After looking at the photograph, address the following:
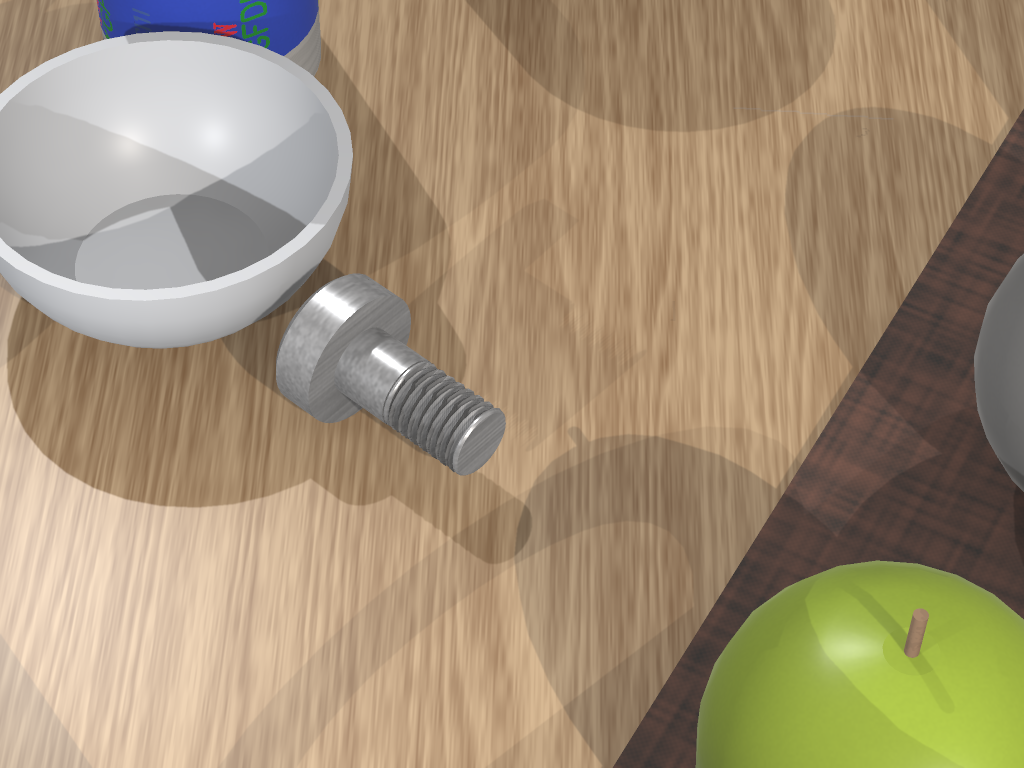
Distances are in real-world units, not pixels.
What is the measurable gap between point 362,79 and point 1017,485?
0.19 m

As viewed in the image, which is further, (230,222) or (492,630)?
(230,222)

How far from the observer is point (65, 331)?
494 millimetres

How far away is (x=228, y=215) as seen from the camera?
1.680 ft

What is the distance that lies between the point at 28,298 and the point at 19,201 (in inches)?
1.46

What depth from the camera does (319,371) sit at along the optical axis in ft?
1.50

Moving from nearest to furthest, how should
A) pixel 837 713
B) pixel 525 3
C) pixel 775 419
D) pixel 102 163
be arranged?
pixel 837 713 → pixel 775 419 → pixel 102 163 → pixel 525 3

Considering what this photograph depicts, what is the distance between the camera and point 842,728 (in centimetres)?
36.2

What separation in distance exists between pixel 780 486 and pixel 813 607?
0.09m

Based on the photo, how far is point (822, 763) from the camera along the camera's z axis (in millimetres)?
362

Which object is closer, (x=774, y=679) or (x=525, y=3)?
(x=774, y=679)

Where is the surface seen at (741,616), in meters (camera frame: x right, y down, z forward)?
(0.045, 0.045, 0.444)

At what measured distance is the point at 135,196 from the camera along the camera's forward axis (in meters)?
0.52

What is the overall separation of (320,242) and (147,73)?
0.231 feet

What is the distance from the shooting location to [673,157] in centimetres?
53.3

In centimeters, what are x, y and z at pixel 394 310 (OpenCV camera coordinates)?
(-2.4, -1.5, 46.9)

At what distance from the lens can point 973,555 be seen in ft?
1.49
